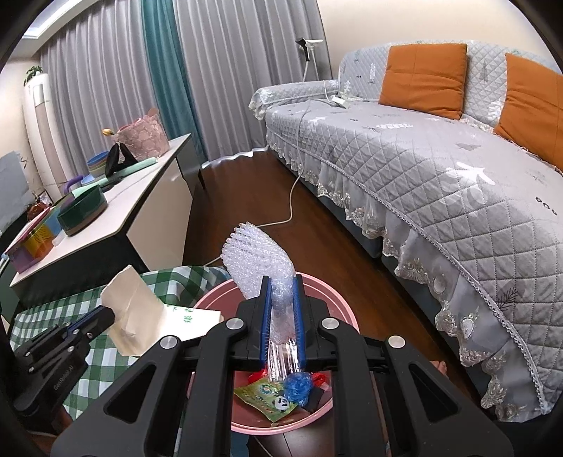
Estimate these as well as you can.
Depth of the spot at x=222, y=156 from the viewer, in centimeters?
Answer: The camera is 199.7 centimeters from the spot at x=222, y=156.
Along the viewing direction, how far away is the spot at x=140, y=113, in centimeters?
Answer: 148.3 centimeters.
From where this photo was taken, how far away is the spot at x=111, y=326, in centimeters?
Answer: Looks like 14.0 centimeters.
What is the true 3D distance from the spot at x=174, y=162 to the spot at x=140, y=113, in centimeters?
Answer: Approximately 146.7 centimeters.
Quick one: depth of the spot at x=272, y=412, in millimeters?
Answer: I'd say 272 millimeters.
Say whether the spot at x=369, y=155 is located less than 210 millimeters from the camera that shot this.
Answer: no
